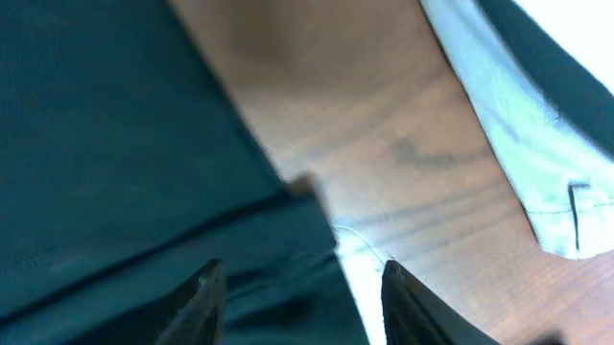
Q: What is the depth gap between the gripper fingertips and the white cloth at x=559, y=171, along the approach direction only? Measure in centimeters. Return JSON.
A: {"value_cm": 10.1}
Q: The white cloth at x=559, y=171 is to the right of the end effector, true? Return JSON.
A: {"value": true}
